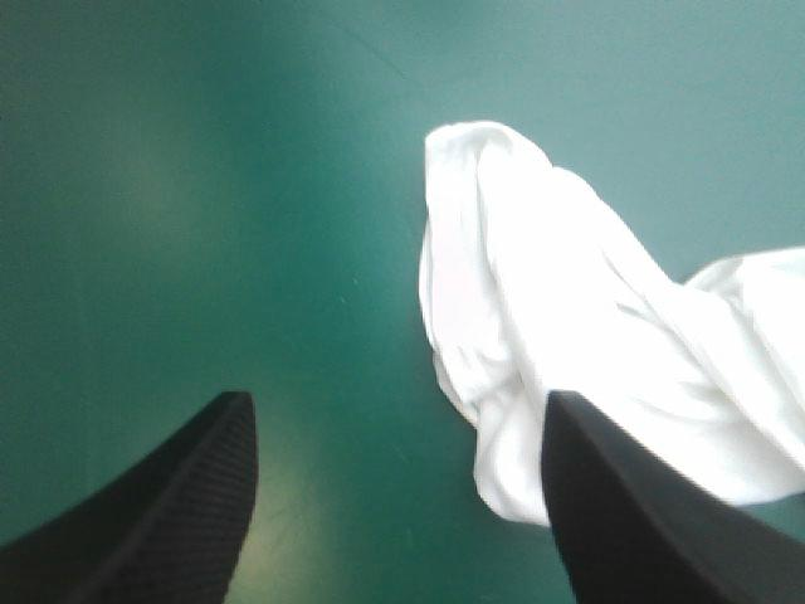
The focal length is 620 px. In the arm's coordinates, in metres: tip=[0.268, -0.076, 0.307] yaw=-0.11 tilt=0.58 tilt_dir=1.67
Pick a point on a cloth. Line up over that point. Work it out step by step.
Cloth: at (544, 296)
Where the gripper would land: (460, 411)
Offset right in the image ~ 0.048 m
Offset up in the image ~ 0.060 m
Image right, in the arm's axes = (cos(yaw), sin(yaw)) = (cos(-0.11), sin(-0.11)) = (0.994, -0.110)
Image up, in the arm's axes = (-sin(yaw), cos(yaw)) = (0.110, 0.994)
Move = offset right * image right + offset up * image up = 0.048 * (0.994, -0.110) + 0.060 * (0.110, 0.994) = (0.054, 0.054) m
Goal = tip + move = (0.268, -0.076) + (0.054, 0.054) = (0.322, -0.022) m
Distance to move = sqrt(0.054**2 + 0.054**2) = 0.076 m
Lined up before moving (within 0.02 m)? 0.076 >= 0.02, so no
